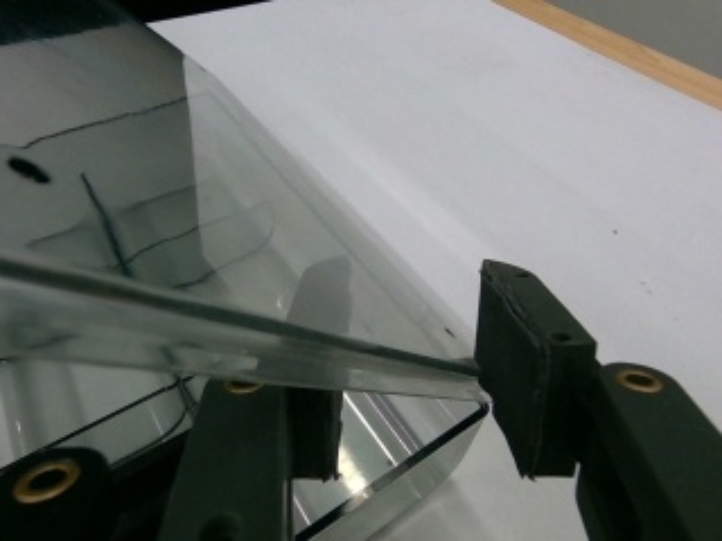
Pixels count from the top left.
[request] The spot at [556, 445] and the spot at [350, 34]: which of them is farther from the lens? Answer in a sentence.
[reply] The spot at [350, 34], it's more distant.
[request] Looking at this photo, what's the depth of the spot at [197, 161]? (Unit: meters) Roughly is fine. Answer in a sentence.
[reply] It's roughly 0.24 m from the lens.
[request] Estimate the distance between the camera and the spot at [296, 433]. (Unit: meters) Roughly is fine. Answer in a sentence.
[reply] Its depth is about 0.07 m.
